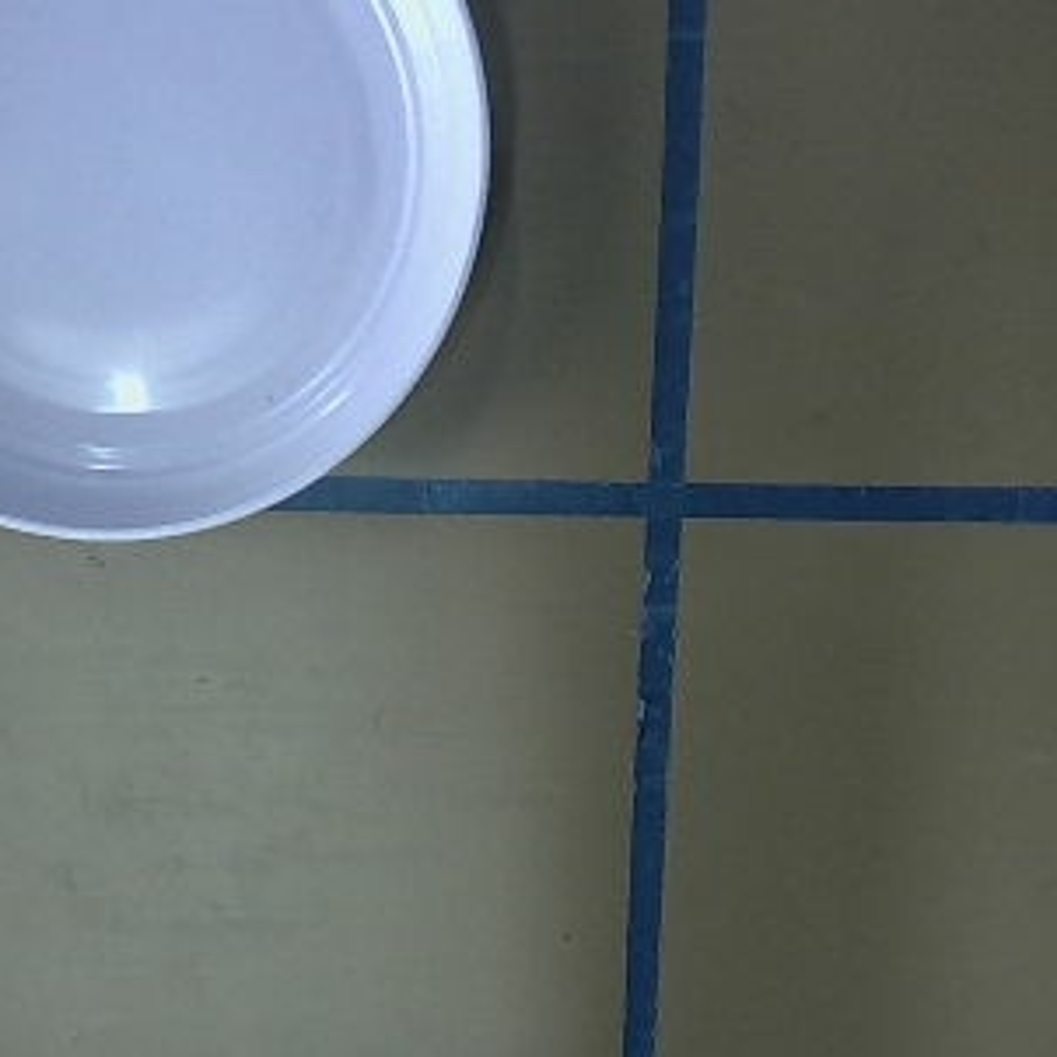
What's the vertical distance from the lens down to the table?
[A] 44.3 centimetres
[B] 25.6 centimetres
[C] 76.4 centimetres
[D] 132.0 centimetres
[A] 44.3 centimetres
